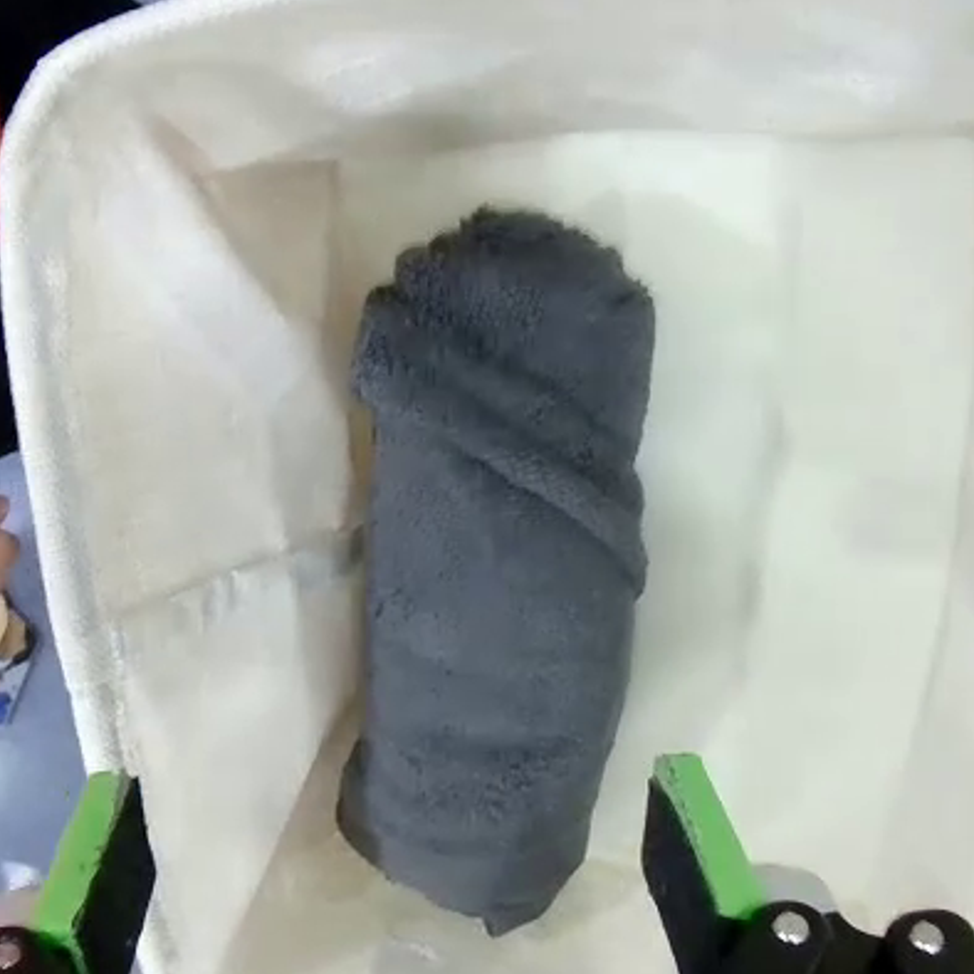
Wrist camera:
### Verify: width of the dark grey towel at (x=498, y=562) > 50 mm? Format: JSON
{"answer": true}

### What depth does the camera see the dark grey towel at (x=498, y=562) at, in millimetres? Format: JSON
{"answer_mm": 211}

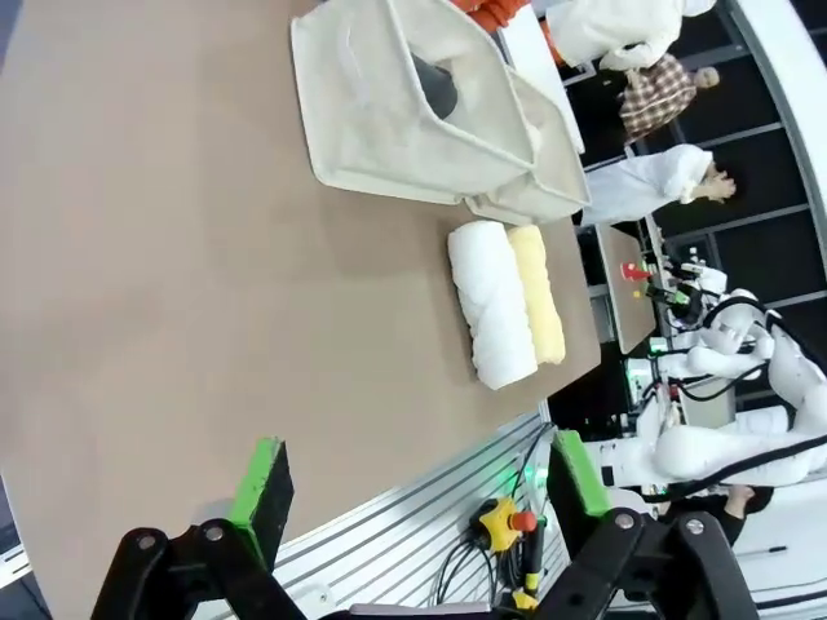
### Verify: width of the white towel at (x=491, y=304) > 200 mm? Format: JSON
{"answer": false}

### What depth does the camera see the white towel at (x=491, y=304) at, in millimetres? Format: JSON
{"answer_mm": 572}

